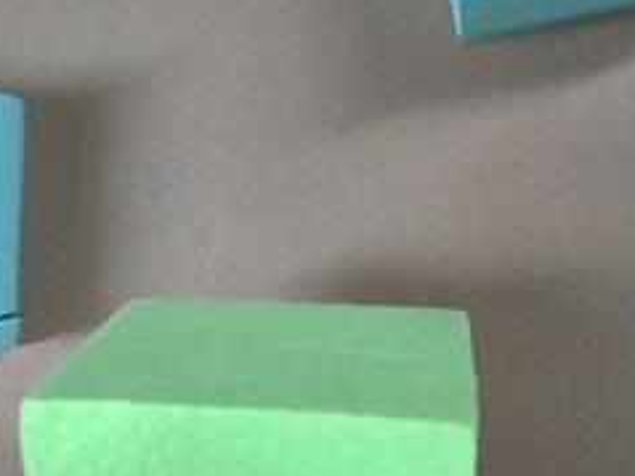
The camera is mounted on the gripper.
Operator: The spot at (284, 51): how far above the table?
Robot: 0 mm.
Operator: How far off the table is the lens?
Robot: 237 mm.
